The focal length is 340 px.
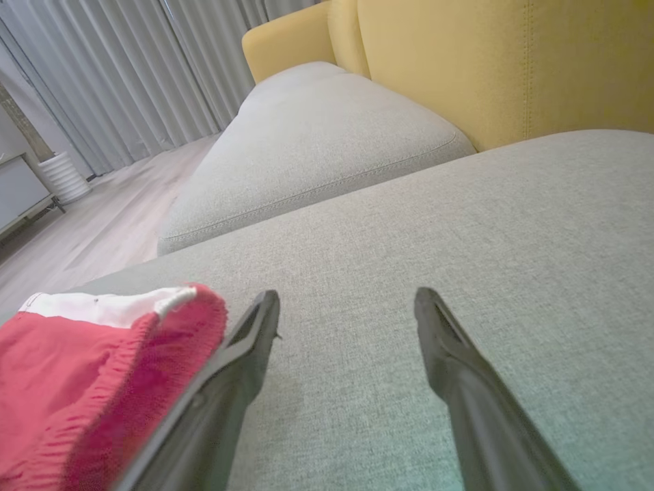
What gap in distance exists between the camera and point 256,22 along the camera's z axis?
3.17m

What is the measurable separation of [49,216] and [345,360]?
342.9cm

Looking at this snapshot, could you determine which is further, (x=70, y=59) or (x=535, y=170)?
(x=70, y=59)

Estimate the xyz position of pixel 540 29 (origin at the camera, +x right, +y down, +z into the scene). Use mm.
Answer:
(251, -254, 393)

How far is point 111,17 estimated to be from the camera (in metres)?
3.06

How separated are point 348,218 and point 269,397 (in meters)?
0.18

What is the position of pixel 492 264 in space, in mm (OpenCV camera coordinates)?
(99, 11, 196)

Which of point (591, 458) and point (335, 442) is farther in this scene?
point (335, 442)

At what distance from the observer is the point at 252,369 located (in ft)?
0.27

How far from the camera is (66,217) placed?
2.52m

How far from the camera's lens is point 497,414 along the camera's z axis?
2.39 inches

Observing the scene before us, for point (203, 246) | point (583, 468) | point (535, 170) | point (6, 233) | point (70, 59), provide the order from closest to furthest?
point (583, 468)
point (535, 170)
point (203, 246)
point (6, 233)
point (70, 59)

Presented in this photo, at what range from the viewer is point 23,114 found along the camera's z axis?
2.75 metres

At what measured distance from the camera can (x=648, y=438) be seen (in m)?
0.10

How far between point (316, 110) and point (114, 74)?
3.37 m

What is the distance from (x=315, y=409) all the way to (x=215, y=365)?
0.289 ft

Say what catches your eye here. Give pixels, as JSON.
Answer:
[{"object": "garment", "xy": [42, 382]}]

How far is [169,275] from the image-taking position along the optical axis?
0.31m
